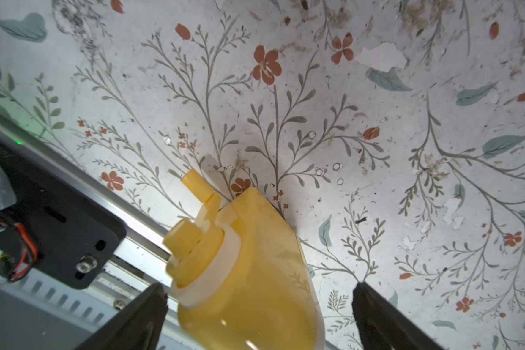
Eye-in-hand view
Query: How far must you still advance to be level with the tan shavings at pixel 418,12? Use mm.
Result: Along the gripper's pointing direction, the tan shavings at pixel 418,12 lies ahead of the fingertips by 82mm.
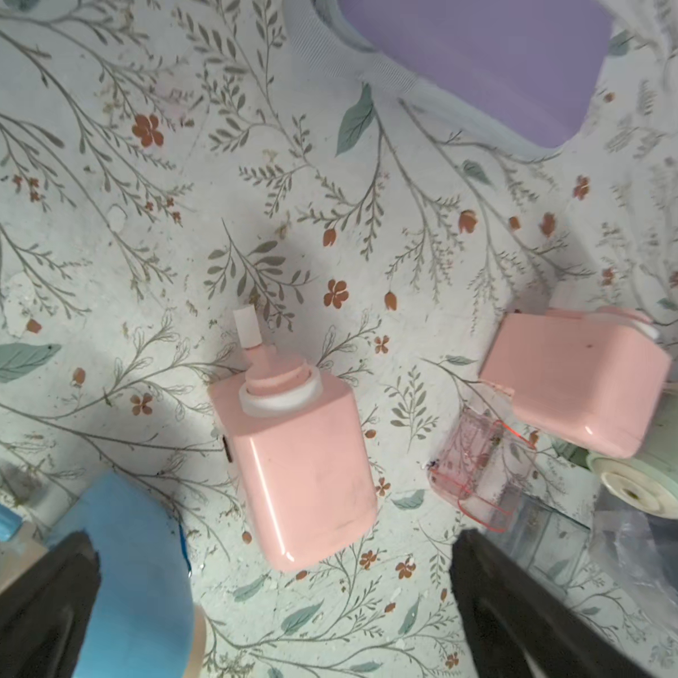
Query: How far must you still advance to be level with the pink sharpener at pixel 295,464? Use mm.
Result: Along the gripper's pointing direction, the pink sharpener at pixel 295,464 lies ahead of the fingertips by 45mm.
